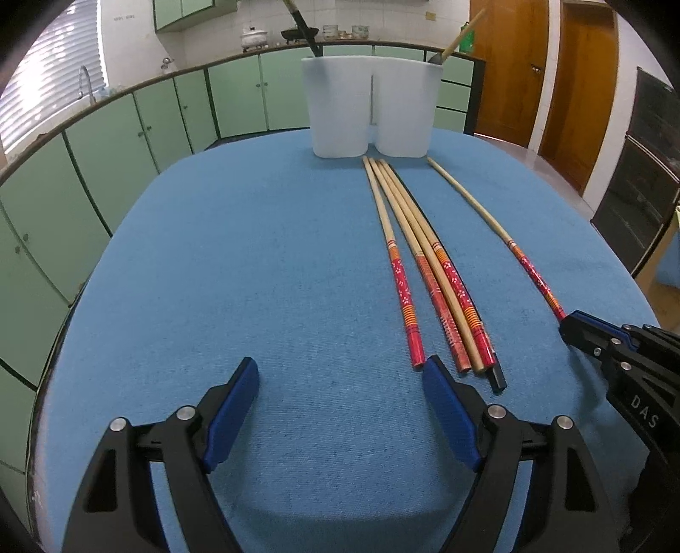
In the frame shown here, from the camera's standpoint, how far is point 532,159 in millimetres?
1763

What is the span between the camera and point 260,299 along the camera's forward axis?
0.149 metres

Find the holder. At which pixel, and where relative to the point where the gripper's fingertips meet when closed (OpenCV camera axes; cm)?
(364, 114), offset (2.6, -22.2, 10.3)

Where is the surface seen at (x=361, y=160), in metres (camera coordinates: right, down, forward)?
(0.024, -0.145, 0.268)

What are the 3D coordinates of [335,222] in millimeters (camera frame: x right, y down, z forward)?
(-3, -51, 193)

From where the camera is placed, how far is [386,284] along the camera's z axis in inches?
6.07

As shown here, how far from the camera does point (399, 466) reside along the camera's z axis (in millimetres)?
91

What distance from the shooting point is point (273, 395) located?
0.113 metres

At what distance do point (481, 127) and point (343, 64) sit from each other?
2701 mm

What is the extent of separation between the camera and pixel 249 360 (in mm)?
107

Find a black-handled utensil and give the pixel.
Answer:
(304,30)

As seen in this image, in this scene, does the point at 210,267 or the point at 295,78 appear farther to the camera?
the point at 295,78

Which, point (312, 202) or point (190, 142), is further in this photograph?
point (190, 142)

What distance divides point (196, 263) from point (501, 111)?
294.5 centimetres

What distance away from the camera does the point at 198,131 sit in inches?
59.35

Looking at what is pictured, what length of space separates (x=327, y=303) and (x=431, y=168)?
0.214 meters

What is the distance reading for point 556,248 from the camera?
17.9 centimetres

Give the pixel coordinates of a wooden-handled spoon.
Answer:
[463, 35]

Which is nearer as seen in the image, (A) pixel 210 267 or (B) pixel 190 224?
(A) pixel 210 267

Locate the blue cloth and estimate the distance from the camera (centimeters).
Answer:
[233, 277], 16.0 centimeters

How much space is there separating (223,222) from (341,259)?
11.2 centimetres
